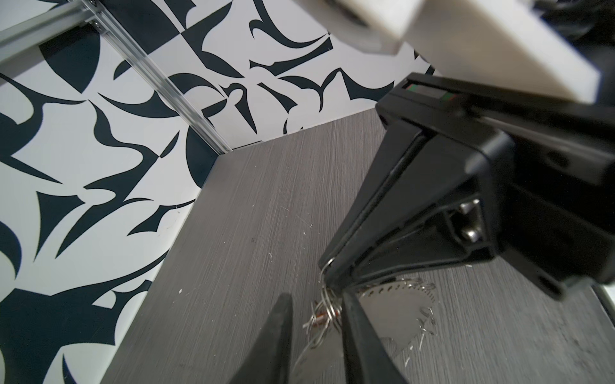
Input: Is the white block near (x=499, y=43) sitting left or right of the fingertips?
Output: right
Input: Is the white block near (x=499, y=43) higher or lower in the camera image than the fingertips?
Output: higher
